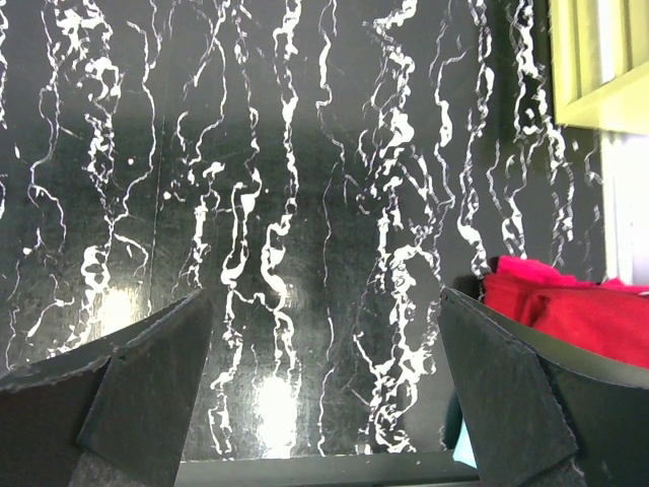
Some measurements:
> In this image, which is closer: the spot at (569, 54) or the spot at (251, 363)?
The spot at (251, 363).
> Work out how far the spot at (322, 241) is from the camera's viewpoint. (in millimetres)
Looks like 416 mm.
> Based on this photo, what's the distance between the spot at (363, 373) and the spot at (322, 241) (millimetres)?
About 143 mm, straight-line.
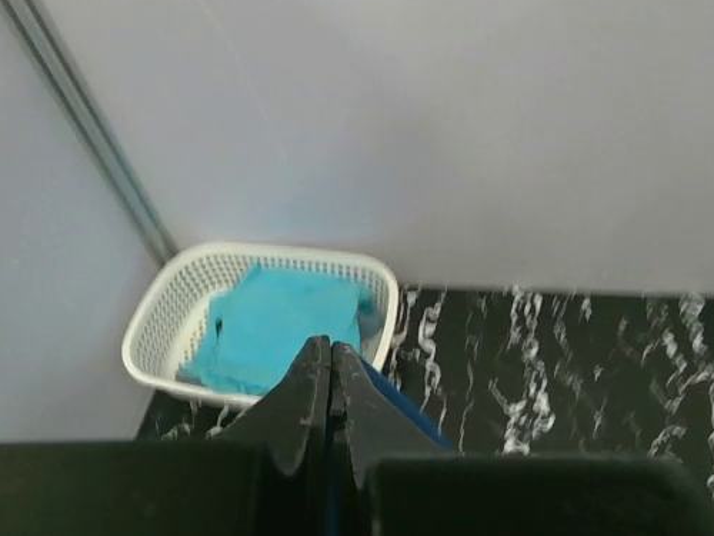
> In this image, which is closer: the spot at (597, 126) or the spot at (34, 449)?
The spot at (34, 449).
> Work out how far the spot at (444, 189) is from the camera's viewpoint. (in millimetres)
Looks like 684 mm.
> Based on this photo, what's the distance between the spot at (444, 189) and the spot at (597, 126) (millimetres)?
About 181 mm, straight-line.
